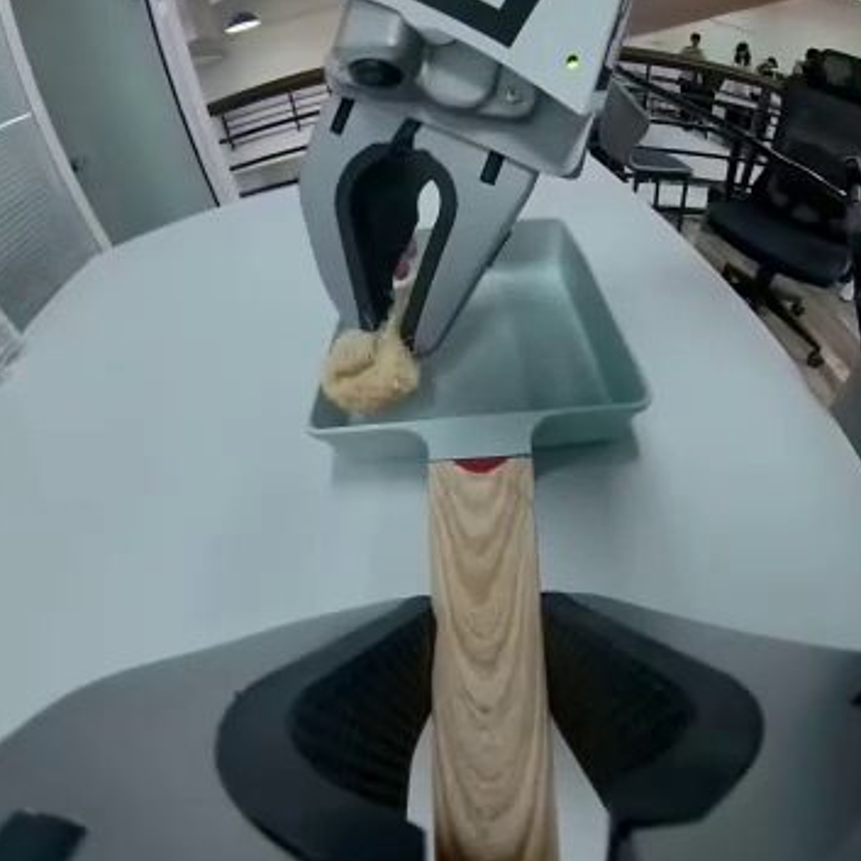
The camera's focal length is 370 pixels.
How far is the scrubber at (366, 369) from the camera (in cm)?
16.7
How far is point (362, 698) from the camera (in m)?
0.064
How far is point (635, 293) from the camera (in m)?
0.269
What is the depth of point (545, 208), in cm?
36.7
